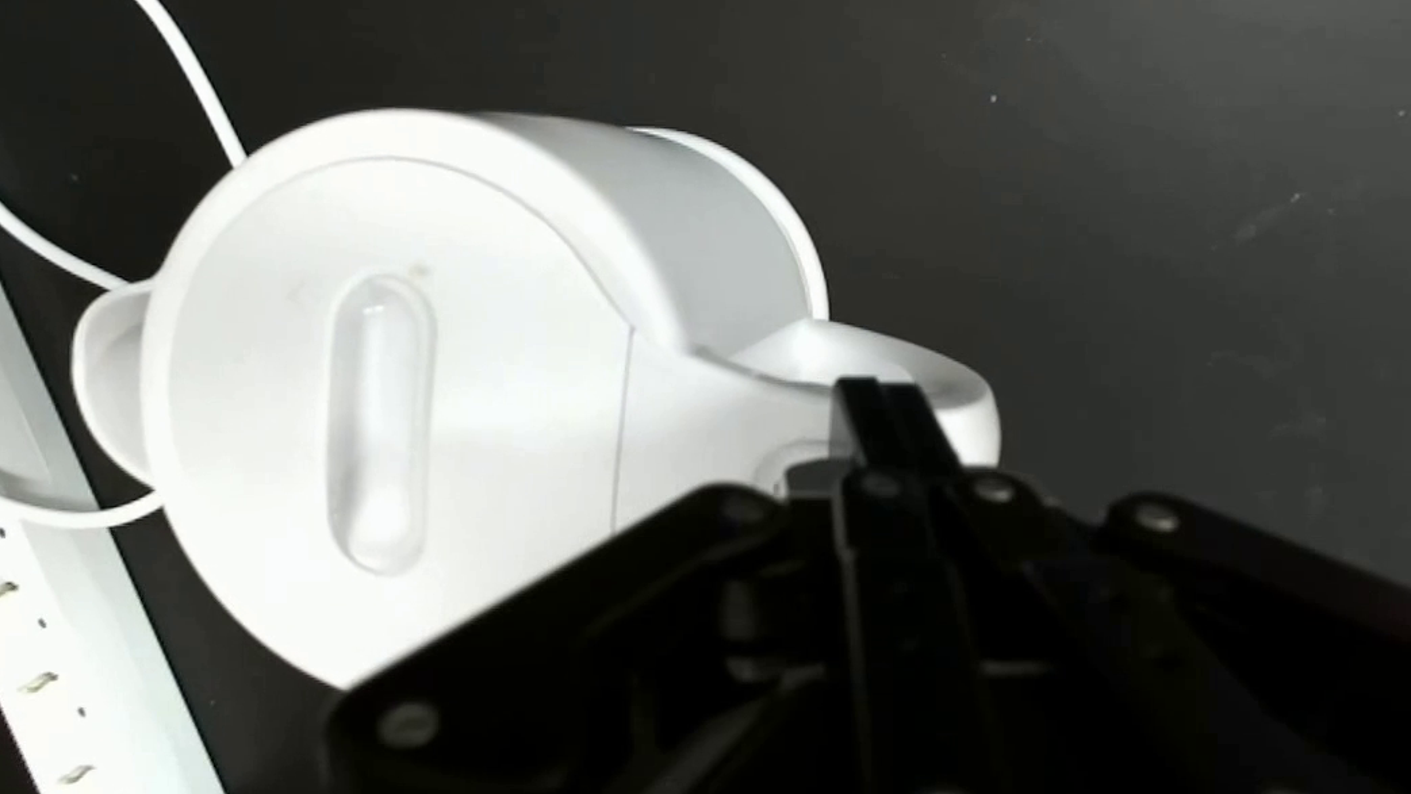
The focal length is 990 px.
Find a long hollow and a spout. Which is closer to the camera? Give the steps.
Long hollow: pixel (379, 442), depth ≈ 19.6 cm
Spout: pixel (111, 386), depth ≈ 21.6 cm
Depths: 19.6 < 21.6
Closer: long hollow
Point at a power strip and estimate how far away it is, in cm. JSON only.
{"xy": [34, 426], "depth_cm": 42.5}
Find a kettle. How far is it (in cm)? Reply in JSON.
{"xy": [497, 359], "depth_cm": 18.6}
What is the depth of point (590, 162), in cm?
19.7
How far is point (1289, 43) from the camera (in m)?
0.309
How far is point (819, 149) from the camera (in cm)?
34.5
